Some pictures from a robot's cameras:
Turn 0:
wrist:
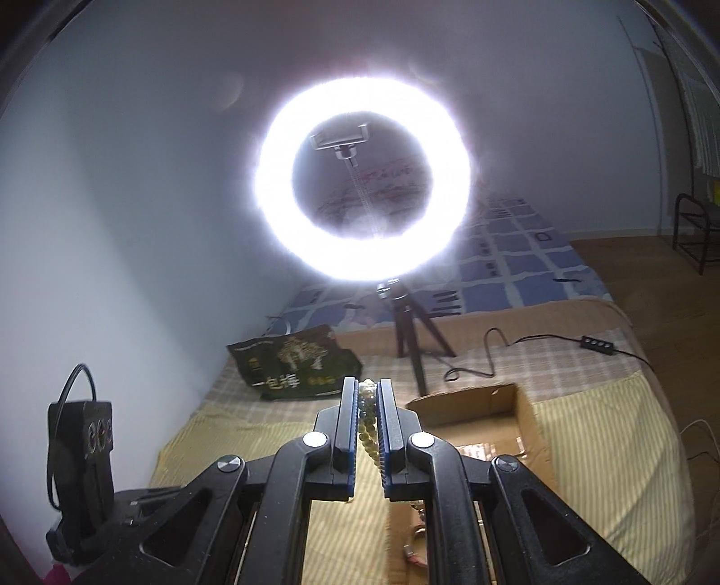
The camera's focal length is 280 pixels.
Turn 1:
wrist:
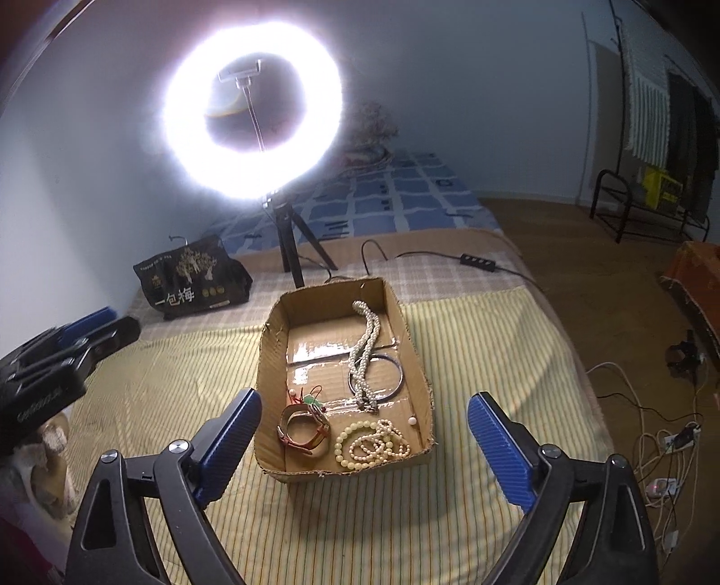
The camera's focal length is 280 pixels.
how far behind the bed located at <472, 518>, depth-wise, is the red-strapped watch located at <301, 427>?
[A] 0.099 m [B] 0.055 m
A
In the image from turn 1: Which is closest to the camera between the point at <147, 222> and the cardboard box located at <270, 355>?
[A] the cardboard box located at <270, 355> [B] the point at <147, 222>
A
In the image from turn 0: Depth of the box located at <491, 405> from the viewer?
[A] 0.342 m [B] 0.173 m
A
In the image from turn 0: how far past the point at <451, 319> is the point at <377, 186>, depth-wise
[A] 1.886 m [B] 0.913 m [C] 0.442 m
C
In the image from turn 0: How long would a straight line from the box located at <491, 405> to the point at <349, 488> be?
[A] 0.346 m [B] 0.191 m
A
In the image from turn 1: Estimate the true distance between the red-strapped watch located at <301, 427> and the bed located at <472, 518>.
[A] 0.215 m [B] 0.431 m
A
